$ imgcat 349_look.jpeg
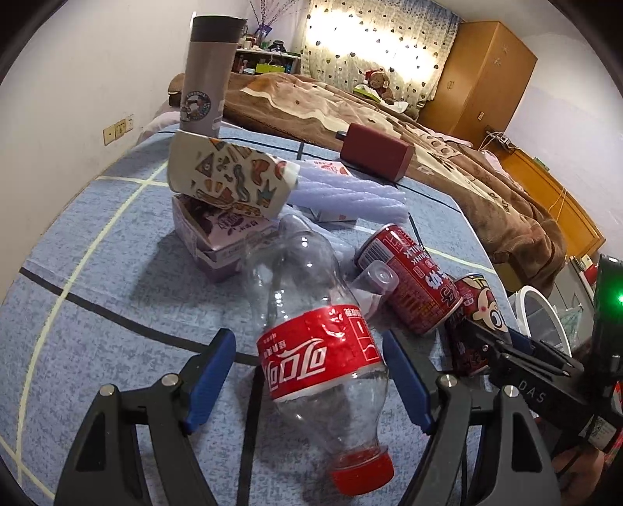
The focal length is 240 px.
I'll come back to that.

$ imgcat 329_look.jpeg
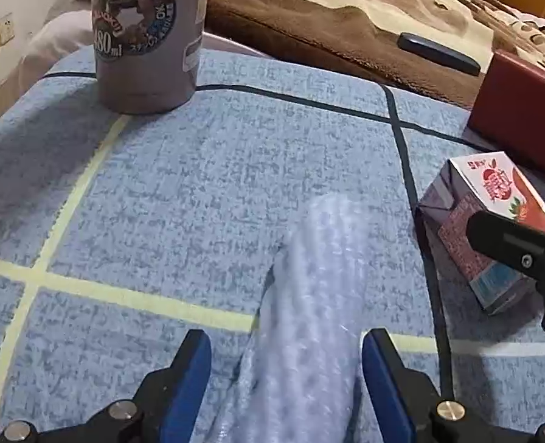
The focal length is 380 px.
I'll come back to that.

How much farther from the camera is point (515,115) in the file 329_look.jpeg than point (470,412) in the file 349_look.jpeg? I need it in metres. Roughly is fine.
0.17 m
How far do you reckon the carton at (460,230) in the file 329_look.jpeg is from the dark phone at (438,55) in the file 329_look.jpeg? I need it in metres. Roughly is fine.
0.45 m
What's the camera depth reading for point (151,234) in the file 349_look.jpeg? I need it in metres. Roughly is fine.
0.17 m
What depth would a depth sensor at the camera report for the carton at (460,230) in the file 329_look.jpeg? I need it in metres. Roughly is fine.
0.16 m
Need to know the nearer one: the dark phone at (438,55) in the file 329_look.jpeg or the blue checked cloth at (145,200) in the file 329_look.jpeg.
The blue checked cloth
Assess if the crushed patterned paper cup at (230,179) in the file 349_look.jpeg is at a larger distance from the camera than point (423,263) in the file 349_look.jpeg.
No
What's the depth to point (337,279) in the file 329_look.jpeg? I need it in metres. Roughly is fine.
0.12 m
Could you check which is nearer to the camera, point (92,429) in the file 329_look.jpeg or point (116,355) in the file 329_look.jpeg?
Point (92,429) in the file 329_look.jpeg
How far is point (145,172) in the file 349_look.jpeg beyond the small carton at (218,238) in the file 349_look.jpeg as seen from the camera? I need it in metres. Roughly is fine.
0.08 m
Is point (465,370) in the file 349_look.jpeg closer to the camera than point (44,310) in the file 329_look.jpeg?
No
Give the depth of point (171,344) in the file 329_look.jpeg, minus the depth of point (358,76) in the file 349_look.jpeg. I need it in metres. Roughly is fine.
-1.73 m
